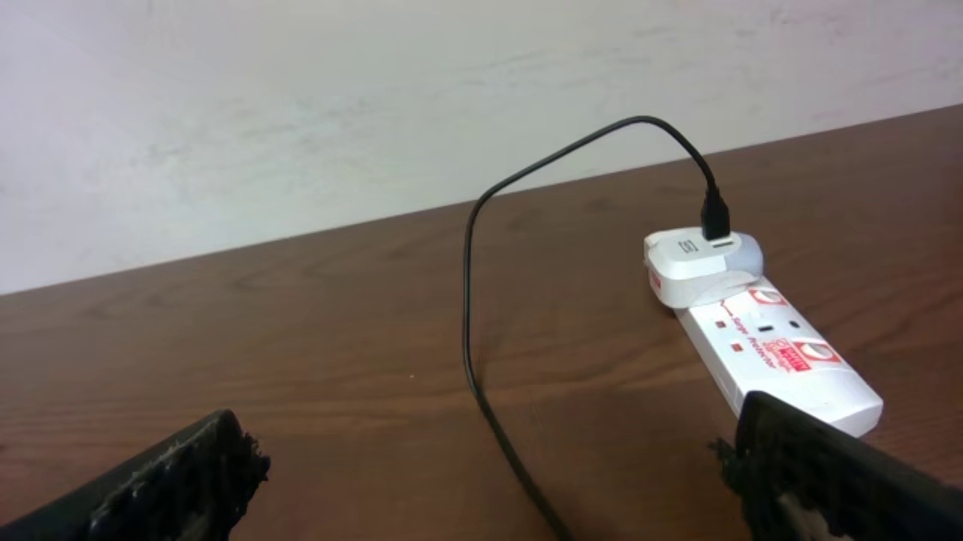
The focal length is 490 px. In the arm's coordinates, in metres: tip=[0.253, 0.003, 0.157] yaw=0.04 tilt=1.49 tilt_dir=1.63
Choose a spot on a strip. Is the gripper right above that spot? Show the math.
Strip: pixel (775, 353)
Going straight down, the gripper lands: below the picture
Offset right in the picture ≈ 0.143 m
Offset up in the picture ≈ 0.152 m
Picture right, in the arm's axes = (cos(yaw), sin(yaw)) = (cos(0.04), sin(0.04)) = (0.999, 0.040)
Picture up, in the arm's axes = (-sin(yaw), cos(yaw)) = (-0.040, 0.999)
Move = offset right × picture right + offset up × picture up = 0.143 × (0.999, 0.040) + 0.152 × (-0.040, 0.999) = (0.137, 0.158) m
Goal = tip + move = (0.253, 0.003) + (0.137, 0.158) = (0.390, 0.161) m
Distance to move = √(0.137² + 0.158²) = 0.209 m
Lined up (within 0.02 m)? 0.209 ≥ 0.02, so no
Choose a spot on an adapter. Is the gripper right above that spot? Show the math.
Adapter: pixel (695, 263)
Going straight down, the gripper lands: below the picture
Offset right in the picture ≈ 0.121 m
Offset up in the picture ≈ 0.212 m
Picture right, in the arm's axes = (cos(yaw), sin(yaw)) = (cos(0.04), sin(0.04)) = (0.999, 0.040)
Picture up, in the arm's axes = (-sin(yaw), cos(yaw)) = (-0.040, 0.999)
Move = offset right × picture right + offset up × picture up = 0.121 × (0.999, 0.040) + 0.212 × (-0.040, 0.999) = (0.112, 0.217) m
Goal = tip + move = (0.253, 0.003) + (0.112, 0.217) = (0.365, 0.220) m
Distance to move = √(0.112² + 0.217²) = 0.244 m
Lined up (within 0.02 m)? 0.244 ≥ 0.02, so no
